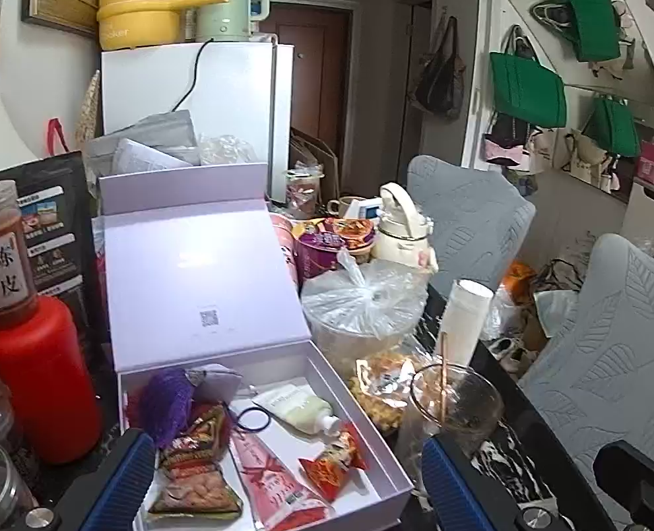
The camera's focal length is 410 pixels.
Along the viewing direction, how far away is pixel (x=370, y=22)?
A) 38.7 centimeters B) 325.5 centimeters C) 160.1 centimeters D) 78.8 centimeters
B) 325.5 centimeters

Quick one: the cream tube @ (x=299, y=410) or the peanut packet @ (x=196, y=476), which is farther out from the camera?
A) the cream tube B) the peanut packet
A) the cream tube

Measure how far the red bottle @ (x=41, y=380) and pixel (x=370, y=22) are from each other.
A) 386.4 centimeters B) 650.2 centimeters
A) 386.4 centimeters

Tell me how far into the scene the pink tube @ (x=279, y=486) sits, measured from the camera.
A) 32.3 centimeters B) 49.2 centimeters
A) 32.3 centimeters

